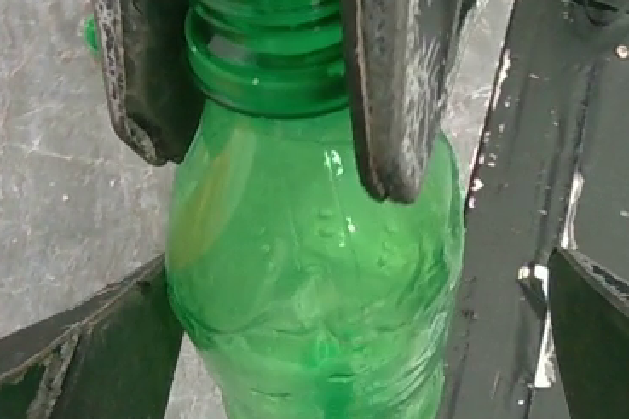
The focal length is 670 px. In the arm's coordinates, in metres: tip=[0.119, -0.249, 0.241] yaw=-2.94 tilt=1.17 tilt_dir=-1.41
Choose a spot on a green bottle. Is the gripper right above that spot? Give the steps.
Green bottle: at (311, 290)
Going straight down, the gripper lands at: (367, 270)
Gap right in the image: about -0.013 m
Gap up in the image: about -0.011 m
Image right, in the arm's axes = (cos(yaw), sin(yaw)) = (cos(-2.94), sin(-2.94)) = (-0.980, -0.200)
Image up, in the arm's axes = (-sin(yaw), cos(yaw)) = (0.200, -0.980)
Move = gap right * image right + gap up * image up = -0.013 * (-0.980, -0.200) + (-0.011) * (0.200, -0.980) = (0.011, 0.013) m
Target = tip + move = (0.119, -0.249) + (0.011, 0.013) = (0.130, -0.236) m
Length of the move = sqrt(0.011^2 + 0.013^2) = 0.017 m
Lined up (within 0.02 m)? 0.017 < 0.02, so yes
